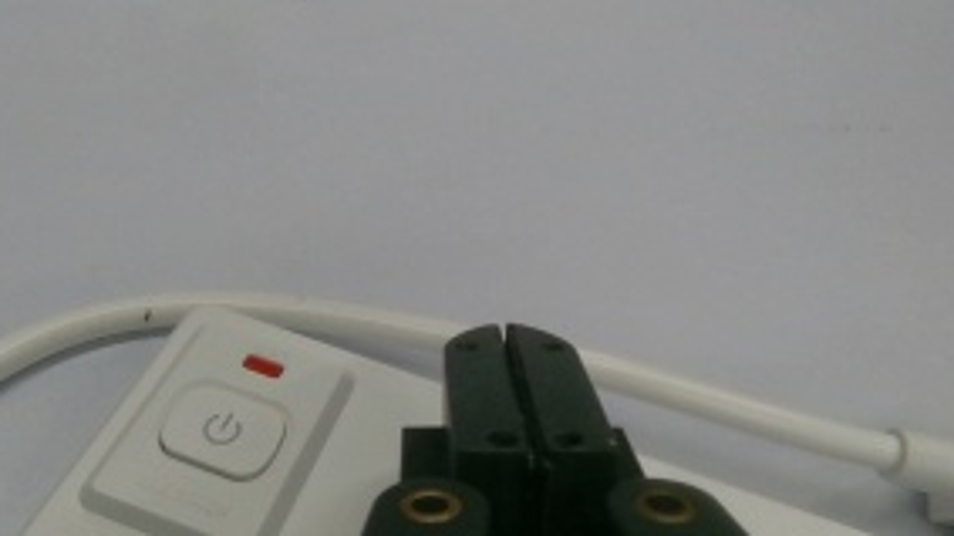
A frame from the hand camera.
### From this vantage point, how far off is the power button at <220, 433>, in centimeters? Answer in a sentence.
The camera is separated from the power button at <220, 433> by 11 centimeters.

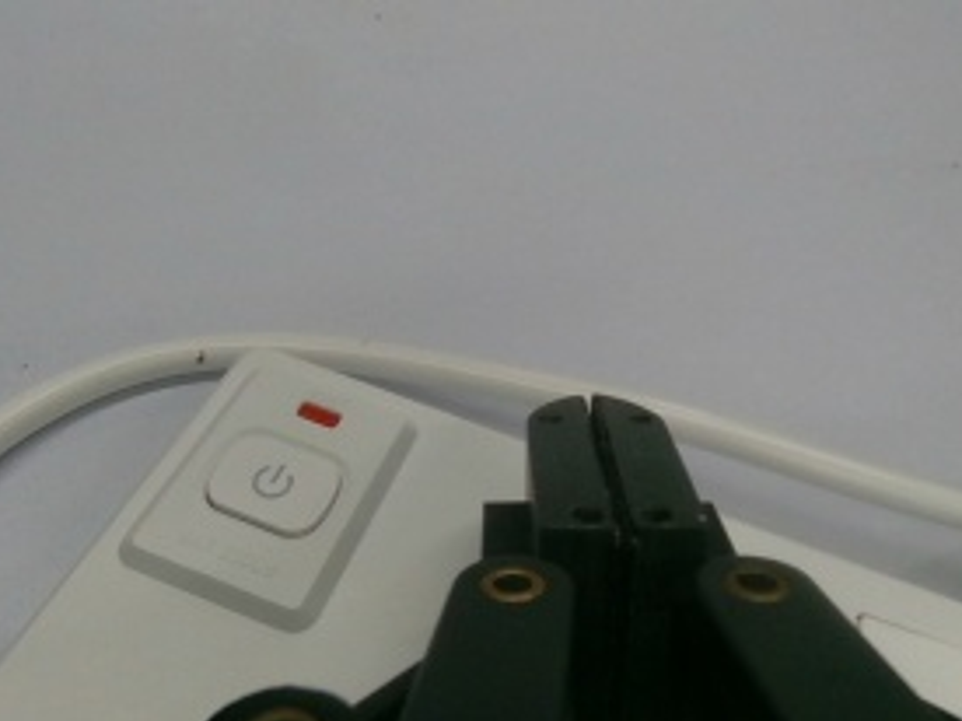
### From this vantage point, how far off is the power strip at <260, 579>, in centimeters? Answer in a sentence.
The camera is separated from the power strip at <260, 579> by 10 centimeters.

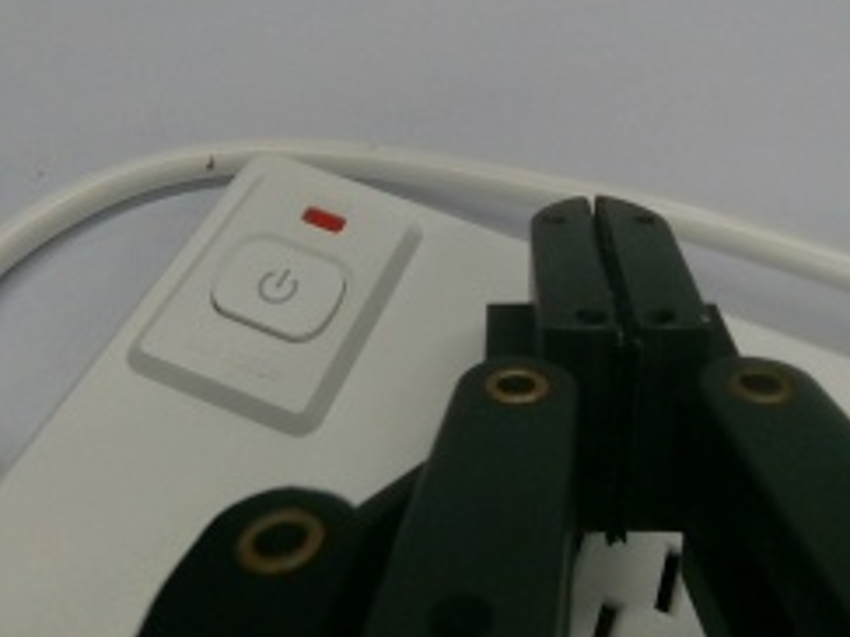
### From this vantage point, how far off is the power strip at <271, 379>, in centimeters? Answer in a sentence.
The camera is separated from the power strip at <271, 379> by 10 centimeters.

